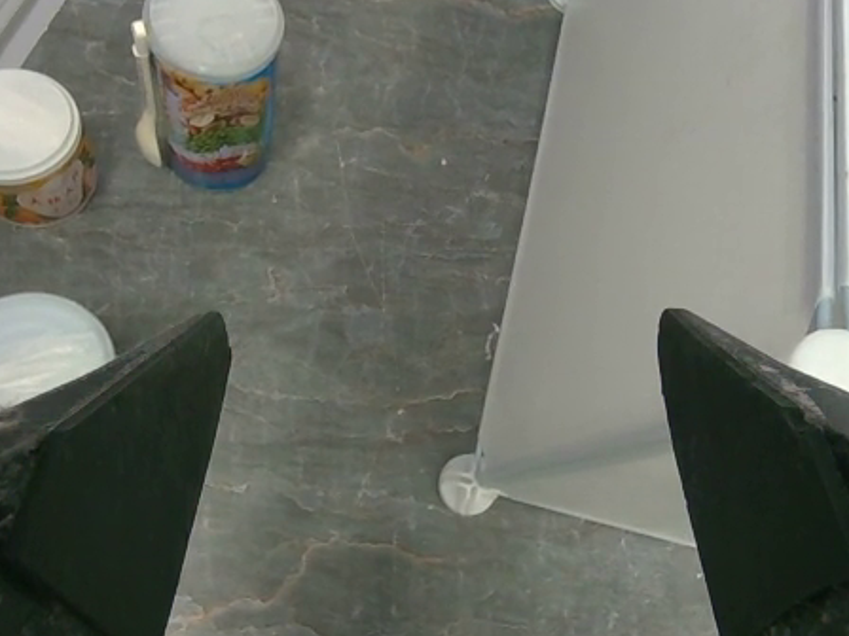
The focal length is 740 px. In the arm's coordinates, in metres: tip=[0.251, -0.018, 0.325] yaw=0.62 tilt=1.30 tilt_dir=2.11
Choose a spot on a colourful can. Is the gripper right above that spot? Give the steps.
Colourful can: pixel (215, 19)
Where the gripper would land: (291, 476)
Gap right in the image ≈ -0.067 m
Gap up in the image ≈ 0.197 m
Image right, in the arm's axes = (cos(yaw), sin(yaw)) = (cos(0.62), sin(0.62)) = (0.814, 0.581)
Image up, in the arm's axes = (-sin(yaw), cos(yaw)) = (-0.581, 0.814)
Move = gap right × image right + gap up × image up = -0.067 × (0.814, 0.581) + 0.197 × (-0.581, 0.814) = (-0.169, 0.121) m
Goal = tip + move = (0.251, -0.018) + (-0.169, 0.121) = (0.082, 0.103) m
Length of the move = √((-0.169)² + 0.121²) = 0.208 m
Lined up (within 0.02 m)? 0.208 ≥ 0.02, so no
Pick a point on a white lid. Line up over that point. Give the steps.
White lid: pixel (8, 123)
Where the gripper would land: (291, 476)
Gap right in the image ≈ -0.166 m
Gap up in the image ≈ 0.163 m
Image right, in the arm's axes = (cos(yaw), sin(yaw)) = (cos(0.62), sin(0.62)) = (0.814, 0.581)
Image up, in the arm's axes = (-sin(yaw), cos(yaw)) = (-0.581, 0.814)
Move = gap right × image right + gap up × image up = -0.166 × (0.814, 0.581) + 0.163 × (-0.581, 0.814) = (-0.230, 0.036) m
Goal = tip + move = (0.251, -0.018) + (-0.230, 0.036) = (0.021, 0.018) m
Length of the move = √((-0.230)² + 0.036²) = 0.233 m
Lined up already (within 0.02 m)? 0.233 ≥ 0.02, so no
